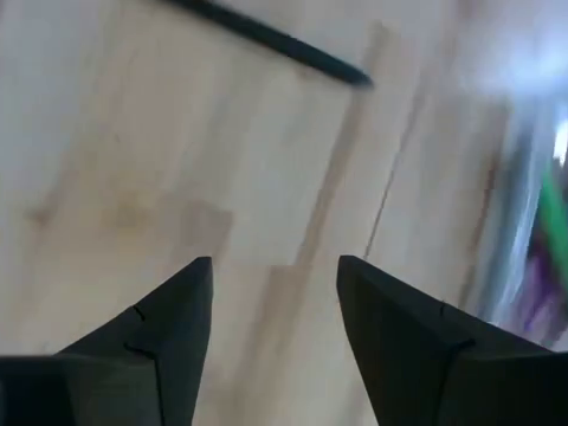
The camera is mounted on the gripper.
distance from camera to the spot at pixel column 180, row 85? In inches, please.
7.8 in
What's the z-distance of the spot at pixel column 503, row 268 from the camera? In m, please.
0.292 m
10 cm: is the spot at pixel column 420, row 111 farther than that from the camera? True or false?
True
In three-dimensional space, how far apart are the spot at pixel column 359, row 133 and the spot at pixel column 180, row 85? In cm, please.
11.1 cm
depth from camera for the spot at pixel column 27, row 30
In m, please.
0.169 m
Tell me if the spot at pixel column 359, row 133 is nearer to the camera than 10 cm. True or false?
False
